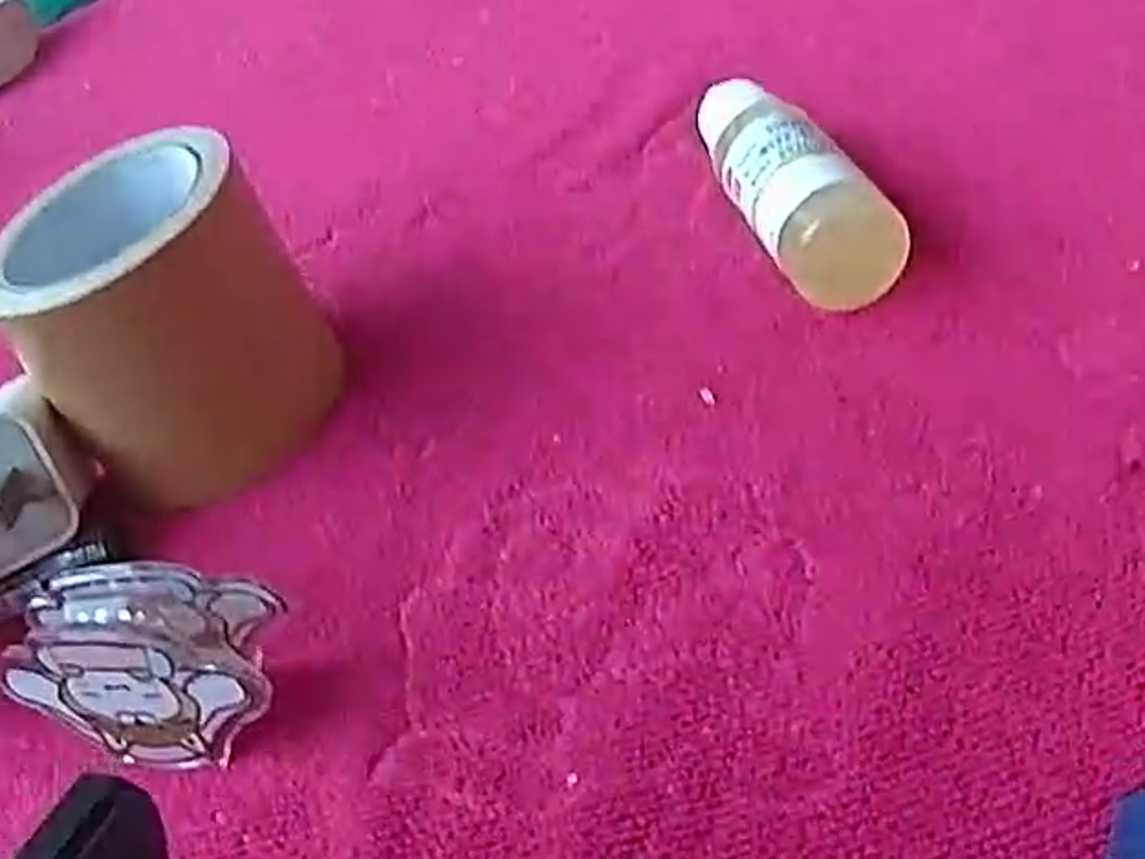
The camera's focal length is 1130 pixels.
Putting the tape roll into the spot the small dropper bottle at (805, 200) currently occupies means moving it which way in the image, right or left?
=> right
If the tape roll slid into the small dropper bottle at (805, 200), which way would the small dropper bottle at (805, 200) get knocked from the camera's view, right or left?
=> right
